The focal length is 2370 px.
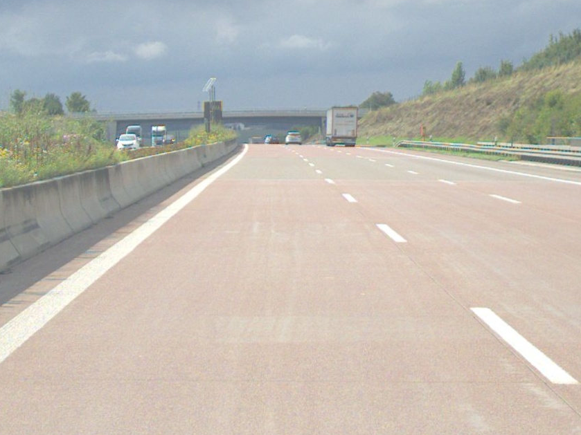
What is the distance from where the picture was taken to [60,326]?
18.2 meters

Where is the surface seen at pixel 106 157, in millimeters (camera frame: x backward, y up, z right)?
(-39035, 981, -3027)

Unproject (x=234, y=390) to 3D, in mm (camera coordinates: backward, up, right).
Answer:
(-13859, -1001, -326)

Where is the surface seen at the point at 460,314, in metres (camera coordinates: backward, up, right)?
(-19.55, -0.79, 1.40)

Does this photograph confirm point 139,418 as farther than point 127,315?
No

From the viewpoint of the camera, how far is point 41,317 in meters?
19.0

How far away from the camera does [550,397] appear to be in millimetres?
13764

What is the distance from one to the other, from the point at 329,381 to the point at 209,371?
902mm

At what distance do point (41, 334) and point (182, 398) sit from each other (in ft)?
13.2

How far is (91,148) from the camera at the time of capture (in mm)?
38919

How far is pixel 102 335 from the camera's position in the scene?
17339 millimetres

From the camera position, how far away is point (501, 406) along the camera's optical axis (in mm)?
13244

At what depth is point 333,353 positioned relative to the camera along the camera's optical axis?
16.1 m

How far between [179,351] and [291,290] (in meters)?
6.13

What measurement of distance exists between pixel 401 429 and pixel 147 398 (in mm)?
1884

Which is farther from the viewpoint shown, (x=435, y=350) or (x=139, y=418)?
(x=435, y=350)

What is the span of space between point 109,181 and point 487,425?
2784cm

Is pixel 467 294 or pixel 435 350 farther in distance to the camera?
pixel 467 294

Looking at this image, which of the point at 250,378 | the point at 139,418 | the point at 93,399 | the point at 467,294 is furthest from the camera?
the point at 467,294

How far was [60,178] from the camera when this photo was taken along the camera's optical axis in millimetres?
32125

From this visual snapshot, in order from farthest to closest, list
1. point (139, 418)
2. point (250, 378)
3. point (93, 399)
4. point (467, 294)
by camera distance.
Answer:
point (467, 294) → point (250, 378) → point (93, 399) → point (139, 418)

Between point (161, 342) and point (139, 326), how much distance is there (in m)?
1.31

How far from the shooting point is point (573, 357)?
634 inches
